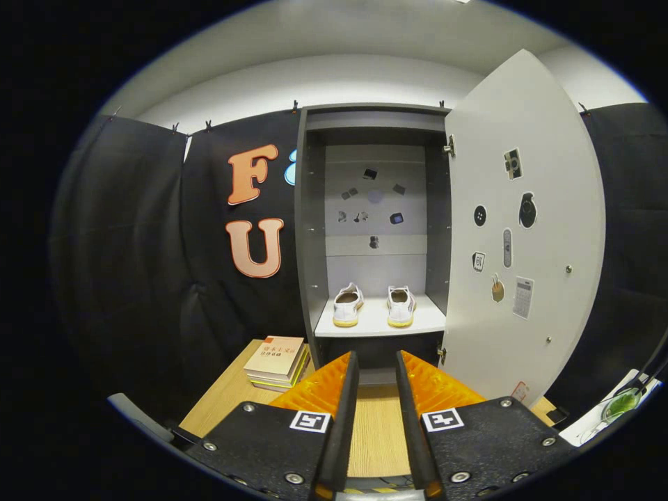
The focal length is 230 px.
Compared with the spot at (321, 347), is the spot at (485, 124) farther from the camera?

no

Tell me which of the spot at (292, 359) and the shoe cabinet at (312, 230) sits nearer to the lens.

the shoe cabinet at (312, 230)

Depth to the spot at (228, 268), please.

1.04 m

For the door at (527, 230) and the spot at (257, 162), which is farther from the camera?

the spot at (257, 162)

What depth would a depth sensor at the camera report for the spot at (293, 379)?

0.69 m

